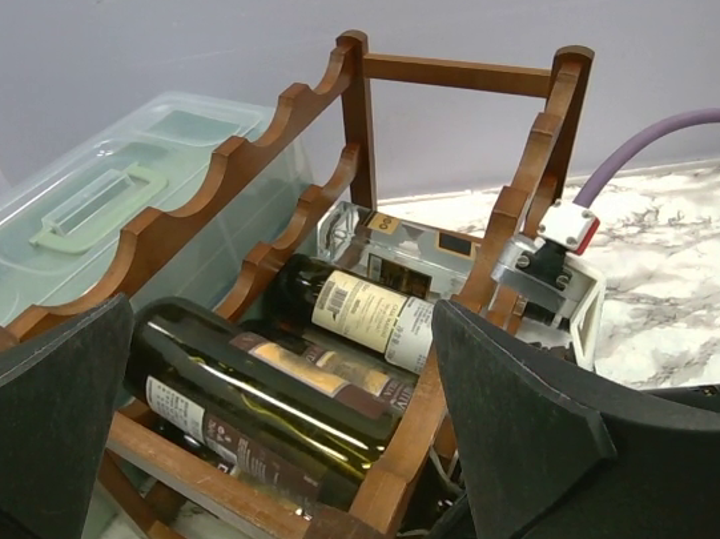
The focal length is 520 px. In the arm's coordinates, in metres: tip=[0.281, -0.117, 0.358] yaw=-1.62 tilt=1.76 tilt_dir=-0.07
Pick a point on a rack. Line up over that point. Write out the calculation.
Rack: at (155, 234)
Going straight down, the gripper lands at: (325, 528)
Error right in the picture ≈ -0.103 m
Error up in the picture ≈ 0.166 m
Picture right, in the arm's axes = (cos(yaw), sin(yaw)) = (cos(-1.62), sin(-1.62)) = (-0.049, -0.999)
Picture up, in the arm's axes = (-sin(yaw), cos(yaw)) = (0.999, -0.049)
Move = error right * picture right + error up * picture up = -0.103 * (-0.049, -0.999) + 0.166 * (0.999, -0.049) = (0.171, 0.095) m
New position = tip + move = (0.281, -0.117) + (0.171, 0.095) = (0.452, -0.022) m
Distance to move = sqrt(0.171^2 + 0.095^2) = 0.196 m
Lined up already (within 0.02 m)? 0.196 >= 0.02, so no
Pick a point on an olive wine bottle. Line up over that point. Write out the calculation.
Olive wine bottle: at (346, 363)
Going straight down, the gripper lands at: (325, 528)
Error right in the picture ≈ 0.013 m
Error up in the picture ≈ 0.178 m
Picture right, in the arm's axes = (cos(yaw), sin(yaw)) = (cos(-1.62), sin(-1.62)) = (-0.049, -0.999)
Picture up, in the arm's axes = (-sin(yaw), cos(yaw)) = (0.999, -0.049)
Move = error right * picture right + error up * picture up = 0.013 * (-0.049, -0.999) + 0.178 * (0.999, -0.049) = (0.177, -0.022) m
New position = tip + move = (0.281, -0.117) + (0.177, -0.022) = (0.458, -0.139) m
Distance to move = sqrt(0.177^2 + (-0.022)^2) = 0.178 m
Lined up already (within 0.02 m)? 0.178 >= 0.02, so no
